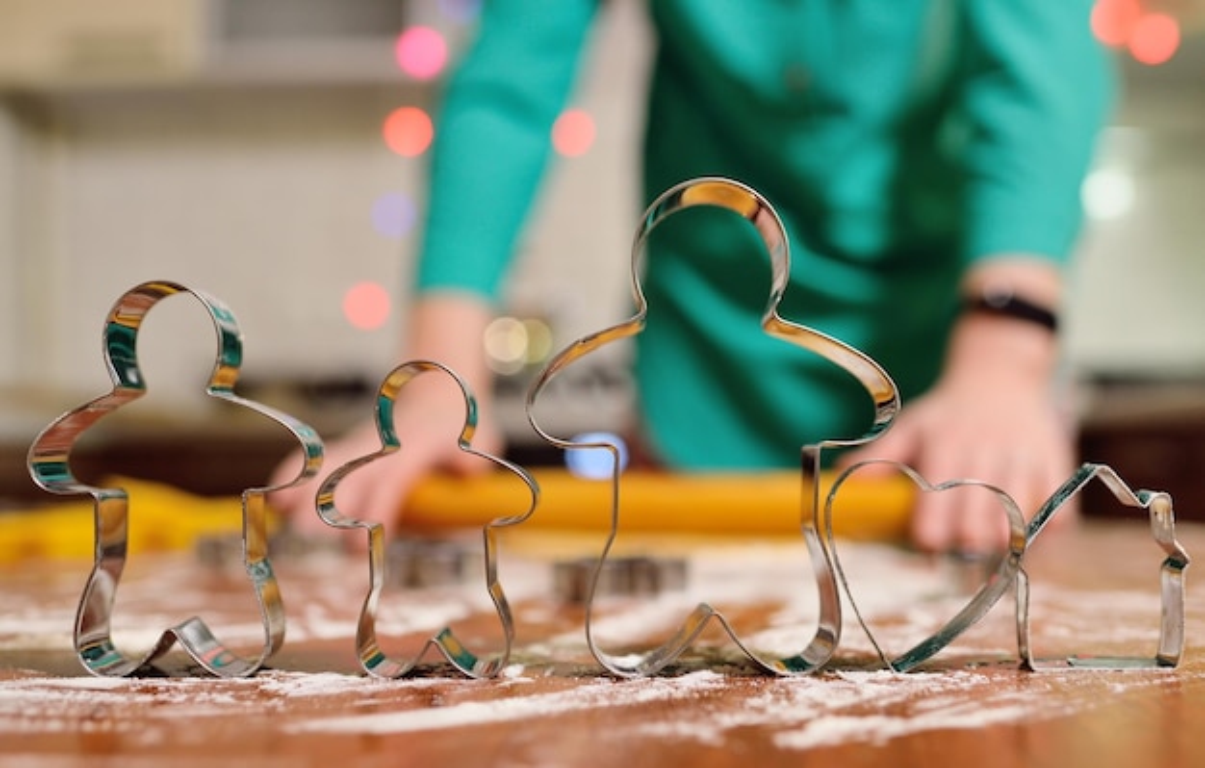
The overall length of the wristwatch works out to 5.9 centimetres.
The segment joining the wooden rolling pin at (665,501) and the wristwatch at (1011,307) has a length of 25.7 centimetres.
